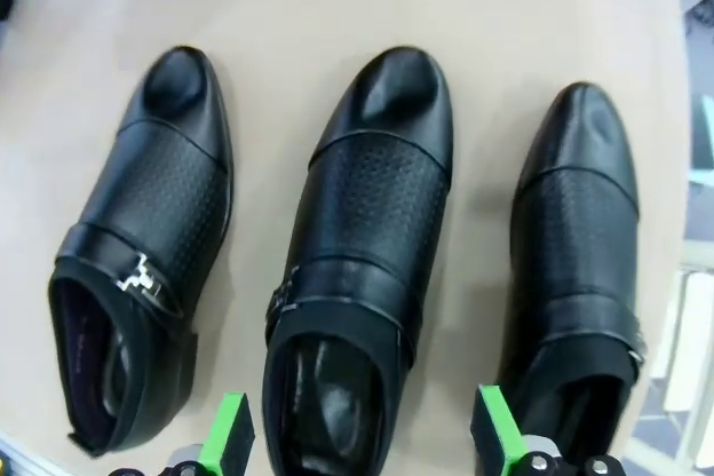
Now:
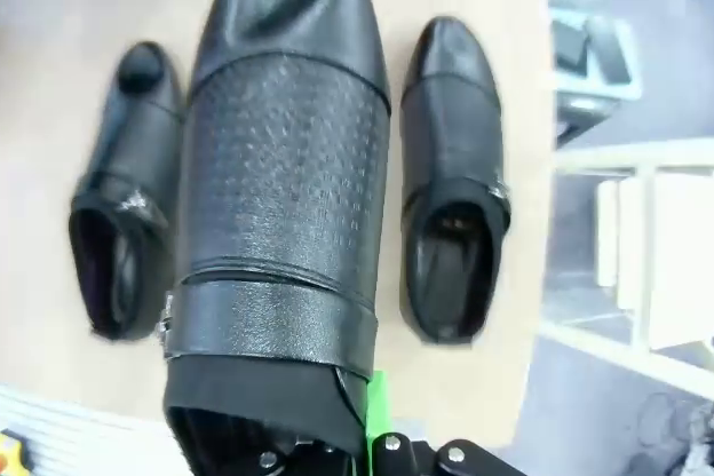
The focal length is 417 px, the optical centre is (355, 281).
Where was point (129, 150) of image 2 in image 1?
[141, 200]
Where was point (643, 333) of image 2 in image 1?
[691, 450]
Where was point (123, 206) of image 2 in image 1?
[119, 284]
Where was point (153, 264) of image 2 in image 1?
[158, 362]
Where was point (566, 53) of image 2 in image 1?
hidden
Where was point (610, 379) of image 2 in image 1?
[632, 470]
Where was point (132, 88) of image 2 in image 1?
[157, 109]
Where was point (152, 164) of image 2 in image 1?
[170, 224]
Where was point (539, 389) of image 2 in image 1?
hidden
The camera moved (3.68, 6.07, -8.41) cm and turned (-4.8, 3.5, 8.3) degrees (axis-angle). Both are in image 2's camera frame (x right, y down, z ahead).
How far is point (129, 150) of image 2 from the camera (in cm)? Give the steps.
Same point in image 1: (141, 200)
Lens distortion: too large to triangulate
Estimated depth ≈ 29.5 cm
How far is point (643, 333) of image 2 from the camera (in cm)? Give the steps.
Same point in image 1: (691, 450)
Lens distortion: too large to triangulate
Estimated depth ≈ 61.9 cm
